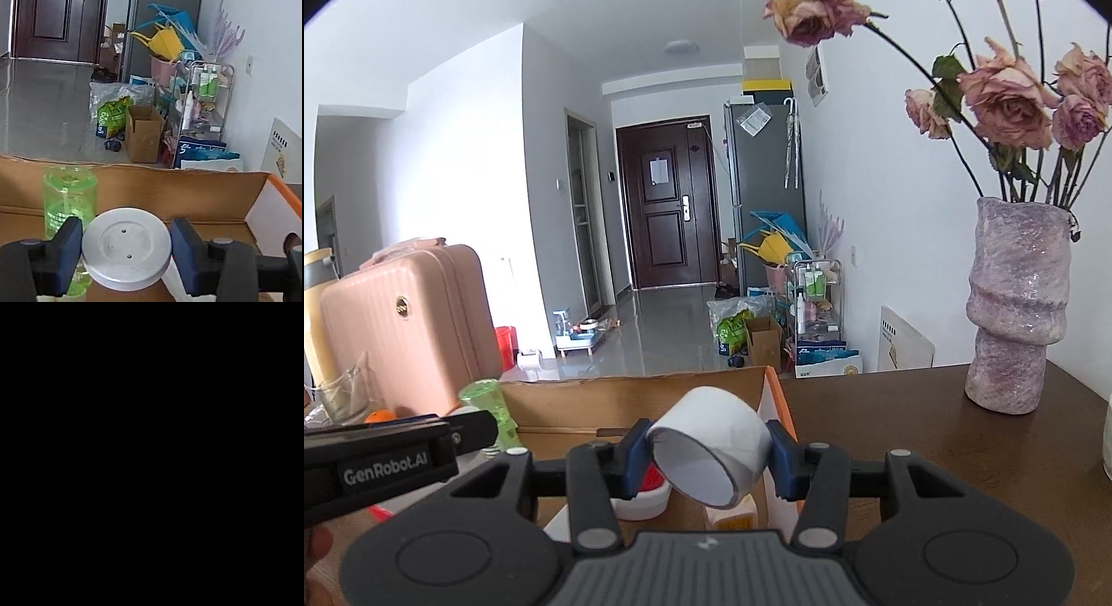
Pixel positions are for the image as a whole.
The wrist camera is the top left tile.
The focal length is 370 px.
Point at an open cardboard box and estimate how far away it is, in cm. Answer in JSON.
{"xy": [130, 175], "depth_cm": 37.3}
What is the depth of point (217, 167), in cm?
161.9
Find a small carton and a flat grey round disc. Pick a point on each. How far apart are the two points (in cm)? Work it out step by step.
Small carton: pixel (145, 133), depth ≈ 216.3 cm
Flat grey round disc: pixel (126, 249), depth ≈ 13.3 cm
Difference in the image plane ≈ 11.5 cm
Depth difference = 216.3 - 13.3 = 203.0 cm
Total distance = √(difference in the image plane² + depth difference²) = √(11.5² + 203.0²) = 203.3 cm
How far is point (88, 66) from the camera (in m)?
4.425
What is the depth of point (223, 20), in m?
2.173
